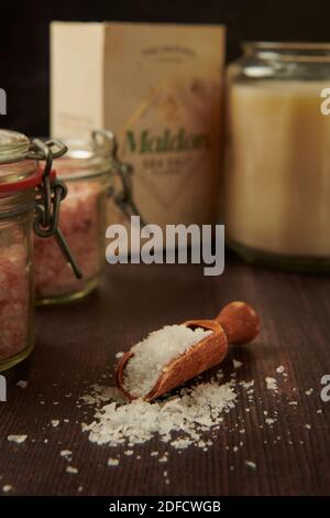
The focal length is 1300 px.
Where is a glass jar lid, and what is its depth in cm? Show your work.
Position in the image: (87, 157)
Edge pixels: (57, 173), (116, 141)
Size in pixels = √((116 - 57)² + (173 - 141)²) = 67 px
True size ≈ 3.7 cm
Depth = focal length × true size / size in pixels = 1300 × 3.7 / 67 = 71.8 cm
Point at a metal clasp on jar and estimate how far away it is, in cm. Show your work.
Position in the image: (51, 197)
Edge pixels: (41, 140), (77, 278)
Size in pixels = √((77 - 41)² + (278 - 140)²) = 143 px
True size ≈ 6.9 cm
Depth = focal length × true size / size in pixels = 1300 × 6.9 / 143 = 62.7 cm
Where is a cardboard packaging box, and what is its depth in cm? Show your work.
Position in the image: (147, 108)
Edge pixels: (79, 22), (216, 216)
Size in pixels = √((216 - 79)² + (216 - 22)²) = 237 px
True size ≈ 14.5 cm
Depth = focal length × true size / size in pixels = 1300 × 14.5 / 237 = 79.5 cm
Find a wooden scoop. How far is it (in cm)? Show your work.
Position in the image: (202, 351)
Edge pixels: (125, 396), (256, 314)
Size in pixels = √((256 - 125)² + (396 - 314)²) = 155 px
True size ≈ 7.3 cm
Depth = focal length × true size / size in pixels = 1300 × 7.3 / 155 = 61.2 cm
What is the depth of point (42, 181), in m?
0.622
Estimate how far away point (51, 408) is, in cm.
58.0
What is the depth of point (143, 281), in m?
0.766
